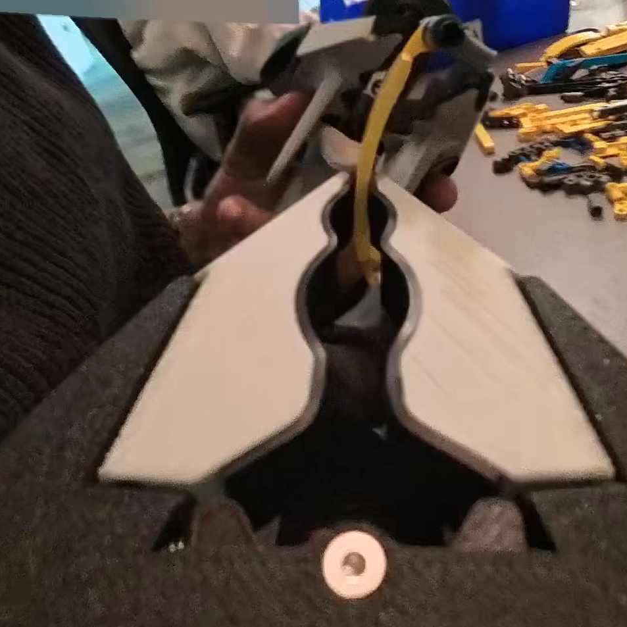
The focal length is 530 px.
(1) Is pixel (352, 350) in front of the small dark knob seen at (444, 31), as seen from the camera?
1) No
2) Yes
Solution: 1
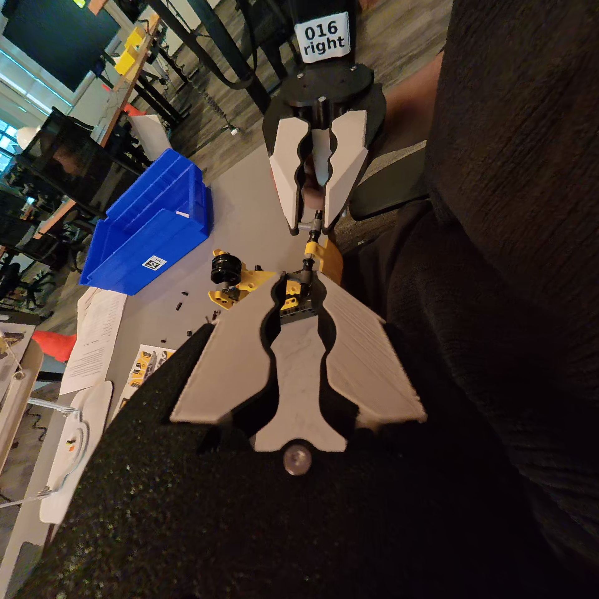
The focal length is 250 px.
(2) Is the thin black axle seen at (312, 241) in front of the blue bin seen at (146, 226), as seen from the camera?
1) No
2) Yes
Solution: 2
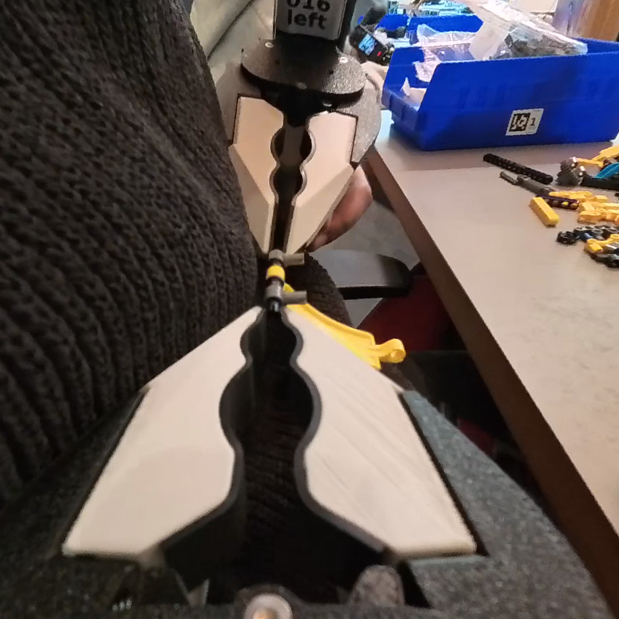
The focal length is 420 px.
(3) Is pixel (198, 192) in front of the blue bin seen at (537, 95), as seen from the camera?
1) Yes
2) No
Solution: 1
